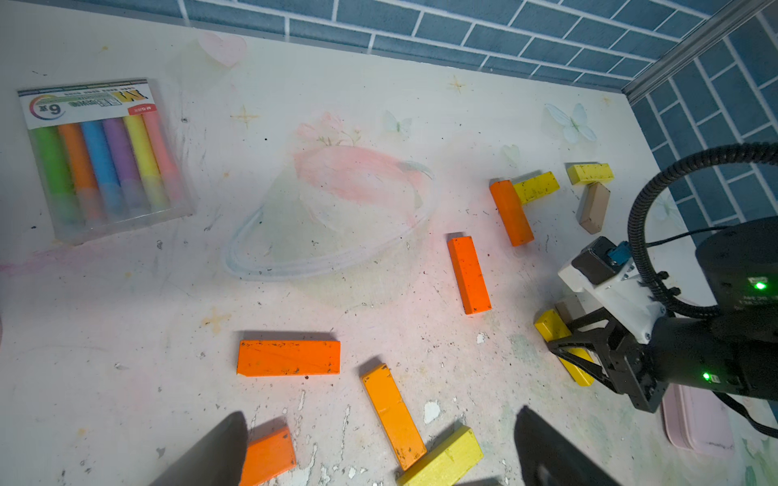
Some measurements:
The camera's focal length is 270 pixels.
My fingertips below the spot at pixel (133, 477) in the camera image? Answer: No.
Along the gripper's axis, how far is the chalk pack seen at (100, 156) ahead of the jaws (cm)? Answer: Still 19.8 cm.
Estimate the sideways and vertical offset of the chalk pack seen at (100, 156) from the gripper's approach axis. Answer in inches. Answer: It's 10.0 in to the left and 2.1 in up.
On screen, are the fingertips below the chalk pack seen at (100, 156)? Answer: Yes.
